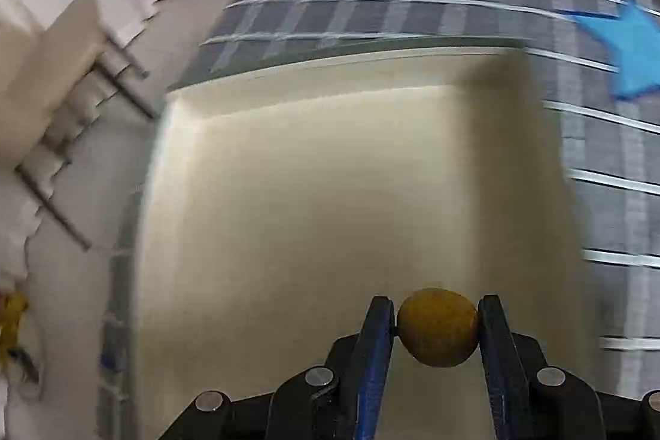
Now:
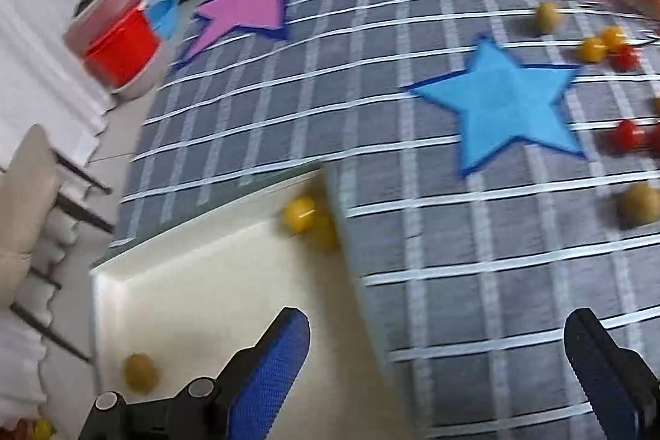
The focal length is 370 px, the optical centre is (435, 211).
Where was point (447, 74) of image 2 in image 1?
[599, 14]
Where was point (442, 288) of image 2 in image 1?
[594, 193]
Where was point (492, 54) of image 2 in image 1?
[637, 12]
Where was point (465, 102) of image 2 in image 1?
[619, 41]
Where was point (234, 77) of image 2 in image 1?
out of view
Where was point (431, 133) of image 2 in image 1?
[587, 56]
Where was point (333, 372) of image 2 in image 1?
[470, 255]
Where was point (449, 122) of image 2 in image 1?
[599, 52]
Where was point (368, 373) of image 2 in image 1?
[511, 262]
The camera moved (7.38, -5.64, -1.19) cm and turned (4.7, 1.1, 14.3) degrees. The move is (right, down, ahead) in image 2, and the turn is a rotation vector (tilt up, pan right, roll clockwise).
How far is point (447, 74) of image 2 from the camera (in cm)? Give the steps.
Same point in image 1: (599, 14)
Lens distortion: too large to triangulate
Estimated depth ≈ 26.1 cm
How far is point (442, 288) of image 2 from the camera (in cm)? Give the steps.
Same point in image 1: (594, 193)
Lens distortion: too large to triangulate
Estimated depth ≈ 19.7 cm
